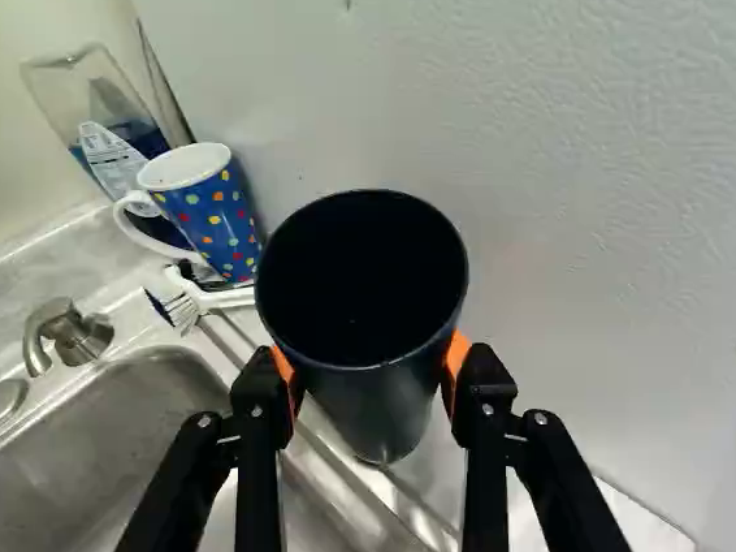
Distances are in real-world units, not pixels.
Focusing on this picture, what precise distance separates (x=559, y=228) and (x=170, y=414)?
17.74 inches

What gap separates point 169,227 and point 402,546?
39.1 centimetres

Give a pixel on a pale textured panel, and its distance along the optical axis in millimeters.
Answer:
[579,159], 115 millimeters

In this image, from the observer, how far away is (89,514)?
1.143ft

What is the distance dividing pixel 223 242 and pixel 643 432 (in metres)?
0.375

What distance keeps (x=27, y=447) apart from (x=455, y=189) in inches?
17.67

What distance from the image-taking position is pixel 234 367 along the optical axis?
1.019 feet

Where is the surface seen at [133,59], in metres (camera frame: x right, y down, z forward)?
(-0.258, -0.238, 0.333)

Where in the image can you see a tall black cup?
(381,413)

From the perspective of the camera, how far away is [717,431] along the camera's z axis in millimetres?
139

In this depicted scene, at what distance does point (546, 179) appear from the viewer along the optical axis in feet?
0.419

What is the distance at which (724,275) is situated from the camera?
0.105m

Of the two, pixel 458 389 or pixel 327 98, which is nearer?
pixel 458 389

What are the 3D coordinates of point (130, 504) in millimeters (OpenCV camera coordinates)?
(-295, 284, 377)

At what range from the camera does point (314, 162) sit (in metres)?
0.235

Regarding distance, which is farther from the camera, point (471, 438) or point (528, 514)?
point (528, 514)

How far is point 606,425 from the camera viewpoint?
188mm

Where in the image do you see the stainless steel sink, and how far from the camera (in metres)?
(111,452), 0.346 metres

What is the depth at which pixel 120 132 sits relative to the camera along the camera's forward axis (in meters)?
0.301

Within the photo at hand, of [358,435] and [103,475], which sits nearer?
[358,435]

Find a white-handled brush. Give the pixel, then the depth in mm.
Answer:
(230, 298), 335 mm
